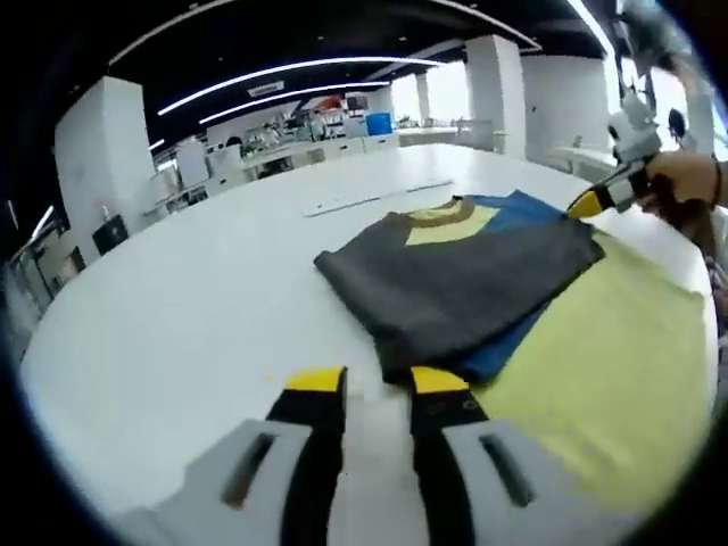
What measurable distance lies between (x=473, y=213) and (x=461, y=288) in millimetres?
161

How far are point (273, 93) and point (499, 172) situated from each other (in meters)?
7.048

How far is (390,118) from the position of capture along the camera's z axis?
7.542 ft

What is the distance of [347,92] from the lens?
5.721 m

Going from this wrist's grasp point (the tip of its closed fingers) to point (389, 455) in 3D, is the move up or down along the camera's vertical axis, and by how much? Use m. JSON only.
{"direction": "down", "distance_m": 0.042}

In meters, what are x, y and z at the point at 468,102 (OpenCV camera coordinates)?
(2.178, -3.775, 4.272)

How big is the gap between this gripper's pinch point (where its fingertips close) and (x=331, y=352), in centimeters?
3.7

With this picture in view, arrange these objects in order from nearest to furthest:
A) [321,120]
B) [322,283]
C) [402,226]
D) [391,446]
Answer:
[391,446] < [322,283] < [402,226] < [321,120]

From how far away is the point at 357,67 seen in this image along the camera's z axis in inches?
194.06

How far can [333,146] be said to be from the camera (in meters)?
2.076

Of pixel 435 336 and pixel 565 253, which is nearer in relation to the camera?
pixel 435 336

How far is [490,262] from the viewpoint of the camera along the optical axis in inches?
8.00

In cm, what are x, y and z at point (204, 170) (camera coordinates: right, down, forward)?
(-154.4, -88.3, 165.8)

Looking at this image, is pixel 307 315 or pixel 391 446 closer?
pixel 391 446

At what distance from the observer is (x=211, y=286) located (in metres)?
0.235

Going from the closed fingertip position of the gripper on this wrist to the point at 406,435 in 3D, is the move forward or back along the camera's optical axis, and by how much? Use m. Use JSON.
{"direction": "back", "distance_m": 0.025}

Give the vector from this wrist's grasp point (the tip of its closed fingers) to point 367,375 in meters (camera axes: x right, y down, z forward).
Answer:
(-0.001, 0.015, 0.009)

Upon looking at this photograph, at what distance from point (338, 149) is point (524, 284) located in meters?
2.291

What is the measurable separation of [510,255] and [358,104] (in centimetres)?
568.7

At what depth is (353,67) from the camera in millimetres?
4861

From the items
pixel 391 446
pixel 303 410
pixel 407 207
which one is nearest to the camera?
pixel 303 410

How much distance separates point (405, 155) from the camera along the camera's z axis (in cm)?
77.0

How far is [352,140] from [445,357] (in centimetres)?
238.0

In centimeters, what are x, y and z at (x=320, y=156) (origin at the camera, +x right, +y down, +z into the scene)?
(-54.4, -112.9, 223.2)

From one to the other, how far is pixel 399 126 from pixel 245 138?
4137mm

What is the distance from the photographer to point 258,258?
273 mm

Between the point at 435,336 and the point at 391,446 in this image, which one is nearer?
the point at 391,446
